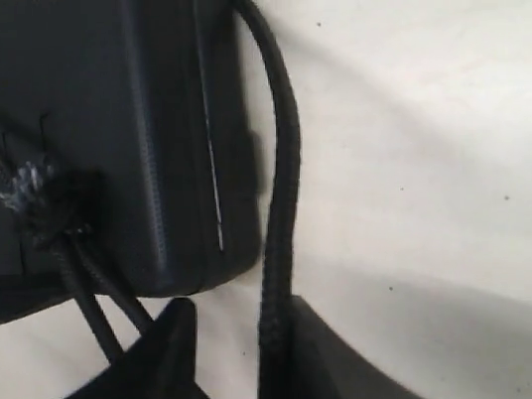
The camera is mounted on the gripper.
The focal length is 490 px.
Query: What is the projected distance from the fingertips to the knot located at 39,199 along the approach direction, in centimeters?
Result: Approx. 7.8 centimeters.
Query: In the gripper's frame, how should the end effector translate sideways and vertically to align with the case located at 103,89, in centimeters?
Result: Move the gripper 4.5 centimeters to the left and 5.4 centimeters up.
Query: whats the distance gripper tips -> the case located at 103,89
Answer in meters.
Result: Roughly 0.116 meters.
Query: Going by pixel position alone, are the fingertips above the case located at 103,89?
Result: No.
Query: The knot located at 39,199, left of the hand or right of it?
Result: I'm going with left.
